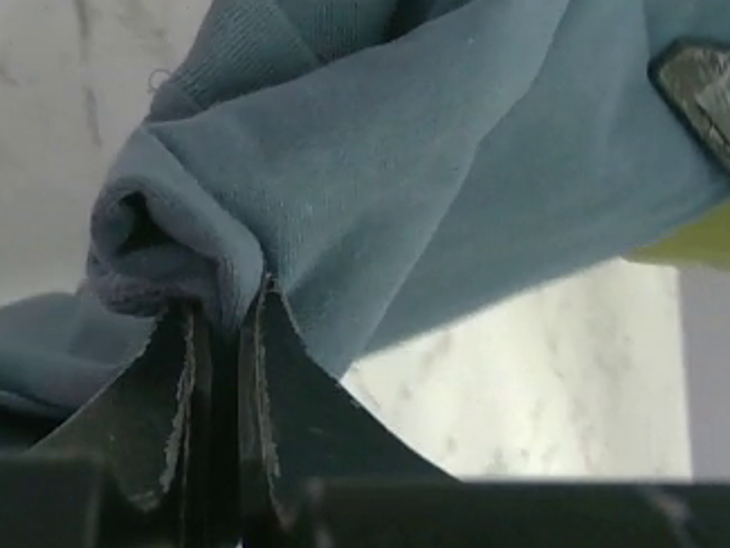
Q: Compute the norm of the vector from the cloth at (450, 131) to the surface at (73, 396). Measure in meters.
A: Roughly 0.083 meters.
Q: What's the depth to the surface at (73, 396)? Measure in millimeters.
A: 148 millimeters, roughly.
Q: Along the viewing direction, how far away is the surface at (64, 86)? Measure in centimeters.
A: Approximately 32.9 centimeters.
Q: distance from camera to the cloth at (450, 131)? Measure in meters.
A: About 0.165 meters from the camera.
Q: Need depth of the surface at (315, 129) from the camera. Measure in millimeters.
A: The camera is 146 millimeters from the surface at (315, 129).
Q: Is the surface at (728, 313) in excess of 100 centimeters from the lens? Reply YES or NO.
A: NO.
